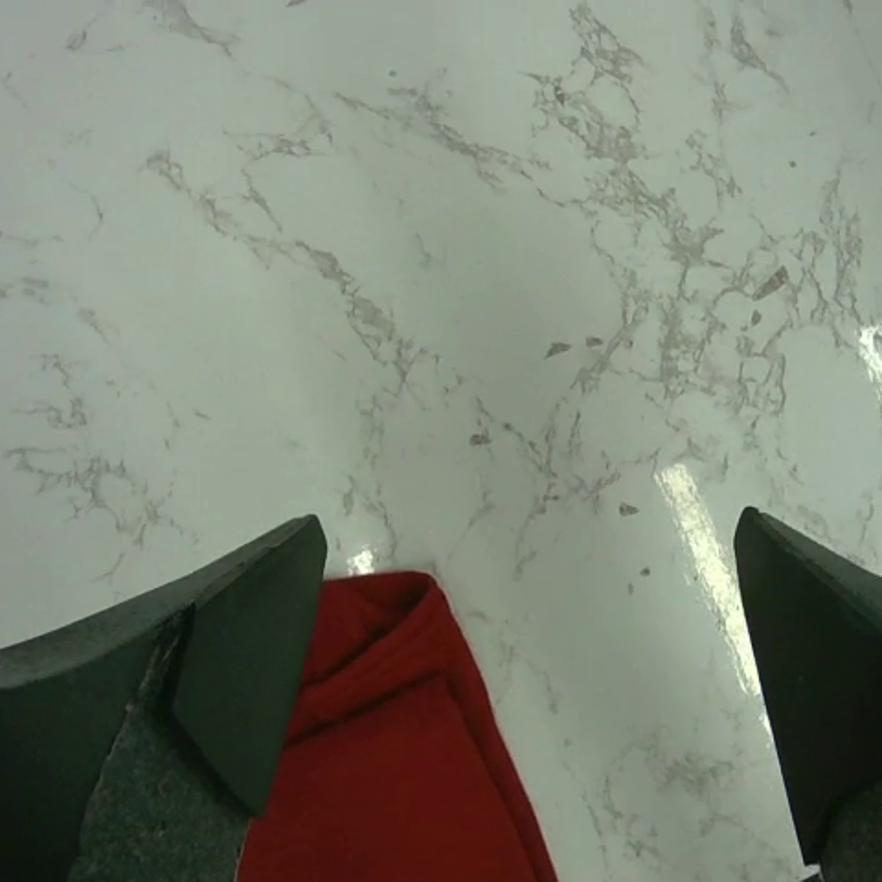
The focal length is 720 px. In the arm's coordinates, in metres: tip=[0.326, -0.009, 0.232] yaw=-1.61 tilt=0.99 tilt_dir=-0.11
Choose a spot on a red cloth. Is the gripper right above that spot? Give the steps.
Red cloth: pixel (399, 789)
Where the gripper would land: (491, 528)
Error right in the picture ≈ -0.044 m
Error up in the picture ≈ -0.121 m
Picture right, in the arm's axes = (cos(yaw), sin(yaw)) = (cos(-1.61), sin(-1.61)) = (-0.039, -0.999)
Picture up, in the arm's axes = (-sin(yaw), cos(yaw)) = (0.999, -0.039)
Move = error right · picture right + error up · picture up = -0.044 · (-0.039, -0.999) + (-0.121) · (0.999, -0.039) = (-0.119, 0.049) m
Goal = tip + move = (0.326, -0.009) + (-0.119, 0.049) = (0.207, 0.040) m
Distance to move = √((-0.119)² + 0.049²) = 0.129 m
Lined up (within 0.02 m)? 0.129 ≥ 0.02, so no
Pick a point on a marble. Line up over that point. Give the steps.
Marble: pixel (513, 289)
Where the gripper would land: (491, 528)
Error right in the picture ≈ 0.011 m
Error up in the picture ≈ 0.125 m
Picture right, in the arm's axes = (cos(yaw), sin(yaw)) = (cos(-1.61), sin(-1.61)) = (-0.039, -0.999)
Picture up, in the arm's axes = (-sin(yaw), cos(yaw)) = (0.999, -0.039)
Move = error right · picture right + error up · picture up = 0.011 · (-0.039, -0.999) + 0.125 · (0.999, -0.039) = (0.124, -0.016) m
Goal = tip + move = (0.326, -0.009) + (0.124, -0.016) = (0.450, -0.025) m
Distance to move = √(0.124² + (-0.016)²) = 0.125 m
Lined up to begin with (within 0.02 m)? 0.125 ≥ 0.02, so no
